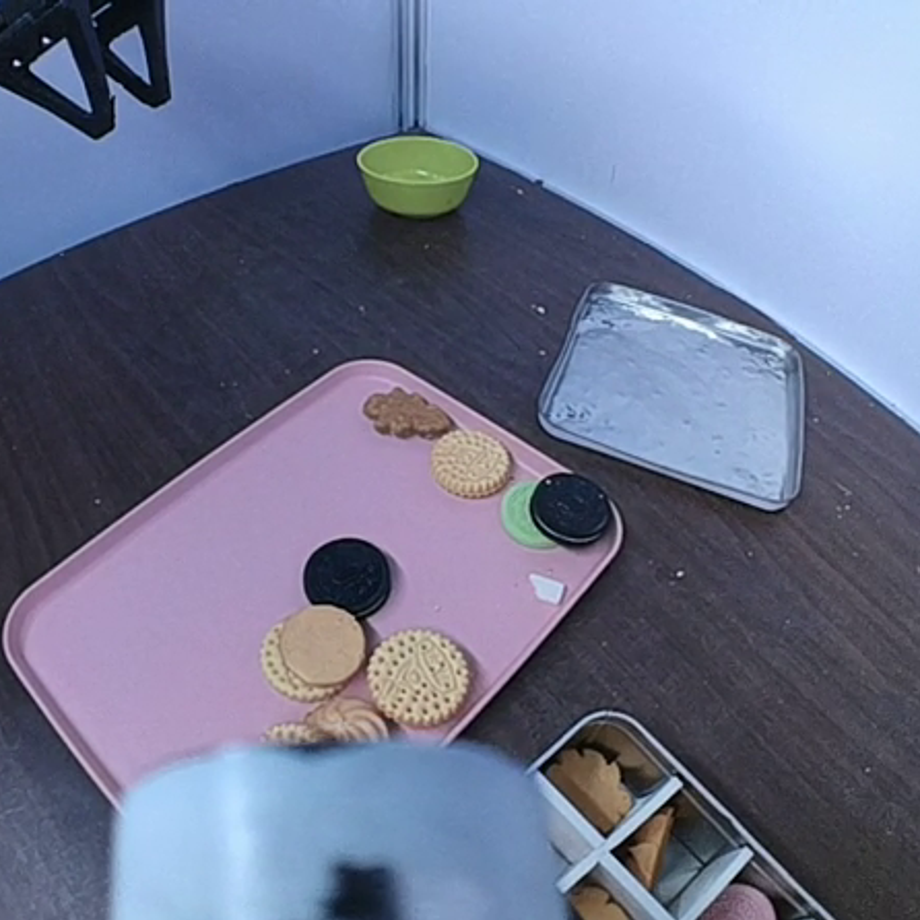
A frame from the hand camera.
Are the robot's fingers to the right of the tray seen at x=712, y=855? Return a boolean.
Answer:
false
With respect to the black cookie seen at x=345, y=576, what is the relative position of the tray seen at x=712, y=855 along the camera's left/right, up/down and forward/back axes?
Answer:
right 16.3 centimeters, down 11.6 centimeters, back 11.1 centimeters
